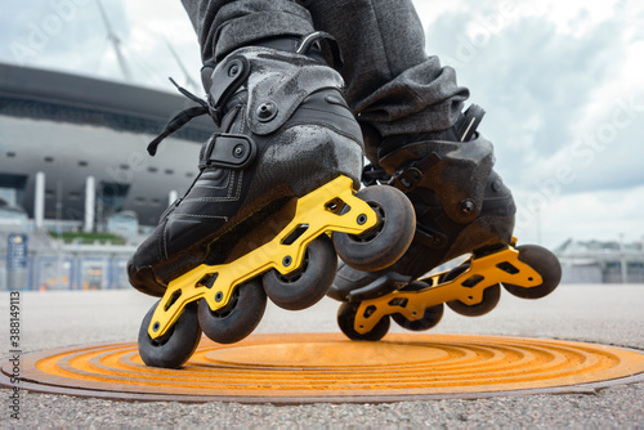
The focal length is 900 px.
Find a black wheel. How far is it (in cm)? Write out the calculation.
Location: (383, 233)
Endpoints: (356, 268), (402, 193)
Apparent size = √((402 - 356)² + (268 - 193)²) = 88 px
Actual size ≈ 7.8 cm
Depth = focal length · actual size / apparent size = 900 · 7.8 / 88 = 79.8 cm
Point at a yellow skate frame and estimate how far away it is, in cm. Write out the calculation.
Location: (267, 254)
Endpoints: (148, 328), (359, 200)
Apparent size = √((359 - 148)² + (328 - 200)²) = 247 px
Actual size ≈ 23.1 cm
Depth = focal length · actual size / apparent size = 900 · 23.1 / 247 = 84.2 cm
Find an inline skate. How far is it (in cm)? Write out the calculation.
Location: (264, 205)
Endpoints: (174, 367), (331, 40)
Apparent size = √((331 - 174)² + (367 - 40)²) = 363 px
Actual size ≈ 35.2 cm
Depth = focal length · actual size / apparent size = 900 · 35.2 / 363 = 87.3 cm
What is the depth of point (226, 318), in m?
0.850
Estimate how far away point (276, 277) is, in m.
0.834
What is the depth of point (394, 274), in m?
1.113
